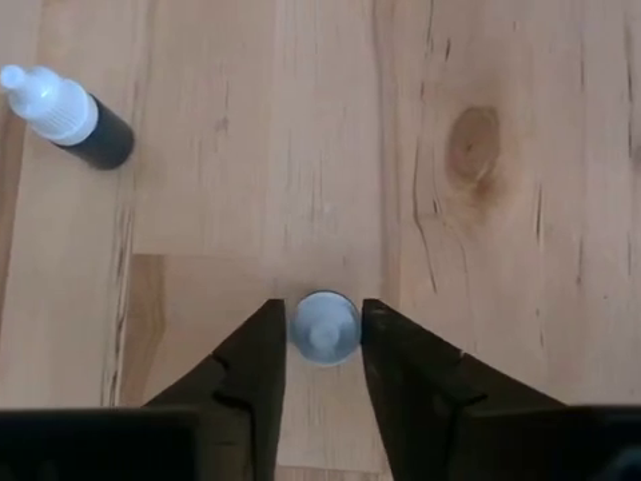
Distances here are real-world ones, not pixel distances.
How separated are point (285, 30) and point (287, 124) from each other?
0.035 m

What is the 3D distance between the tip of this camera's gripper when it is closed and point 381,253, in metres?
0.036

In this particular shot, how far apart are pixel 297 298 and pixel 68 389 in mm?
80

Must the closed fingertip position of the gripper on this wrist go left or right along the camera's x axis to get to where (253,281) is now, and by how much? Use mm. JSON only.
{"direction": "left", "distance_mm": 23}

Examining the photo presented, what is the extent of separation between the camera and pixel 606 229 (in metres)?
0.138

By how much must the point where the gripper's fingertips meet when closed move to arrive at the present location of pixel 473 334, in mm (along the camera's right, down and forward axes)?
(44, 9, 24)

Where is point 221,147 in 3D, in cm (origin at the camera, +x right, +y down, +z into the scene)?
(-3.4, -3.1, 14.3)

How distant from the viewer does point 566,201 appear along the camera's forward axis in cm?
14.0

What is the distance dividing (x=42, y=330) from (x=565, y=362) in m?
0.164

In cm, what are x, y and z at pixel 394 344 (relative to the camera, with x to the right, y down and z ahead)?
(1.3, 1.9, 8.0)

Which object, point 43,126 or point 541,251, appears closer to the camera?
point 43,126

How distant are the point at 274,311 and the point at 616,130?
0.124 meters

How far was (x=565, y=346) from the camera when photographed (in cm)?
13.3

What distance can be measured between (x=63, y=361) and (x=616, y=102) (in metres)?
0.196

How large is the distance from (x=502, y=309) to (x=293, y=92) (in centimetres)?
9.6

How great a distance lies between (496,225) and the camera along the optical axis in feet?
0.455

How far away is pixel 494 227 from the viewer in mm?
139

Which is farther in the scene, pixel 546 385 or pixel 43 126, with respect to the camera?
pixel 546 385

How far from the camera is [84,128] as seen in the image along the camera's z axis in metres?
0.117

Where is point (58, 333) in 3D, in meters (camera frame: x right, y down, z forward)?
(-0.086, 0.031, 0.135)

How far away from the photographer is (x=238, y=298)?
0.446ft

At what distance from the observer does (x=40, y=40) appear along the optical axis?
14.9 centimetres

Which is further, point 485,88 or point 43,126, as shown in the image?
point 485,88

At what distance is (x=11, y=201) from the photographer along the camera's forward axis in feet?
0.462

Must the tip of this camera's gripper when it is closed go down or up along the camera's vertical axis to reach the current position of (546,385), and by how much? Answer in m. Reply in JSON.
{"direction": "down", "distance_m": 0.024}
